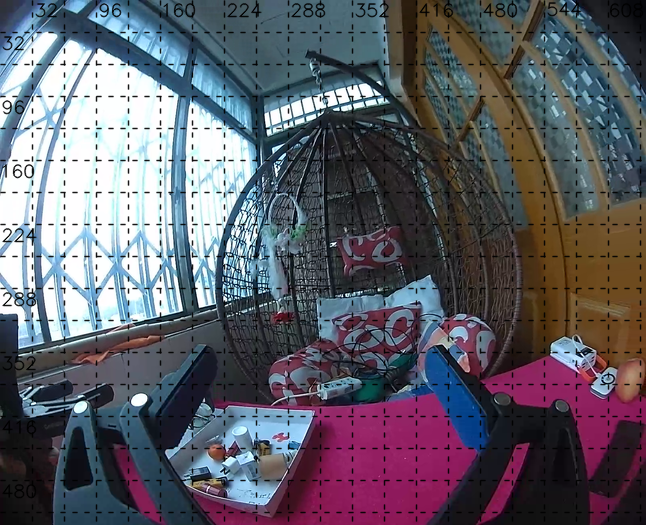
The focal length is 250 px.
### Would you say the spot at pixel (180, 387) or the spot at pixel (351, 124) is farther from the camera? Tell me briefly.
Looks like the spot at pixel (351, 124).

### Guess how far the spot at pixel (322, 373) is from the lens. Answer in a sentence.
That's 75.3 centimeters.

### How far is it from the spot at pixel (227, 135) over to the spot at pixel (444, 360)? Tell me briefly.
183.2 centimeters or so.

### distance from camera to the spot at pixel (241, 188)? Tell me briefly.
Roughly 166.5 centimeters from the viewpoint.

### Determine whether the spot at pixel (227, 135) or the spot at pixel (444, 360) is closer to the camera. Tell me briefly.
The spot at pixel (444, 360), it seems.

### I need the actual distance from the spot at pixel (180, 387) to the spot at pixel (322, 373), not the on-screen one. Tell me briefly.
73.9 centimeters

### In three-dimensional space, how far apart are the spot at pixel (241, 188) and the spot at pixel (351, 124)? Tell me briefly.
About 111.7 centimeters.

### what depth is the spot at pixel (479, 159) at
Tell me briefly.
Looks like 77.4 centimeters.

